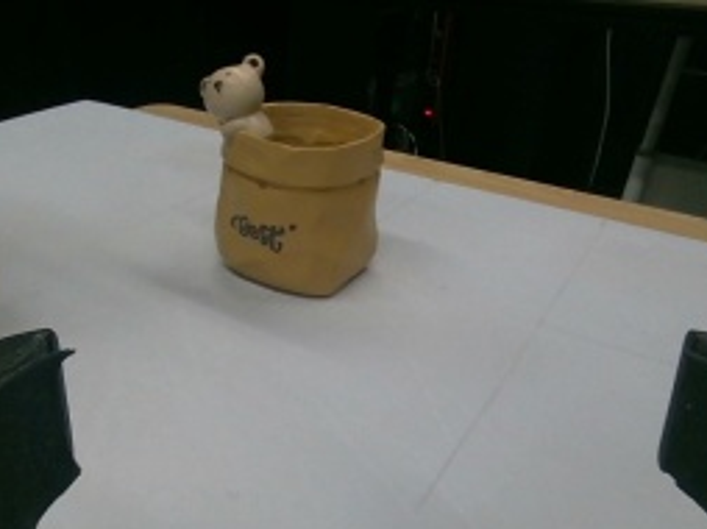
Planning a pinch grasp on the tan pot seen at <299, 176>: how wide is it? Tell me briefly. The real-world width of the tan pot seen at <299, 176> is close to 76mm.
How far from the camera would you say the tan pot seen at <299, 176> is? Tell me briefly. The depth of the tan pot seen at <299, 176> is 268mm.
